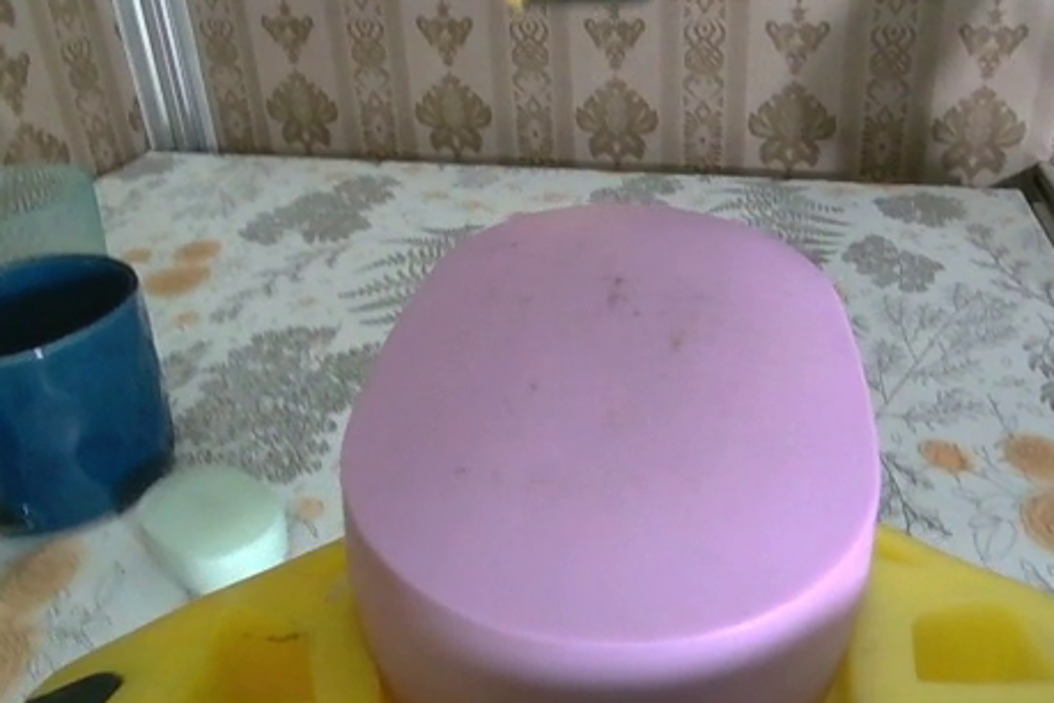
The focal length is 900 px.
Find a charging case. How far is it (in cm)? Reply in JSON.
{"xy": [614, 469], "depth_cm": 5.7}
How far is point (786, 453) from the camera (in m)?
0.06
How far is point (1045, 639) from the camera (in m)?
0.06
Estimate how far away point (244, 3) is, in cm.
75.5
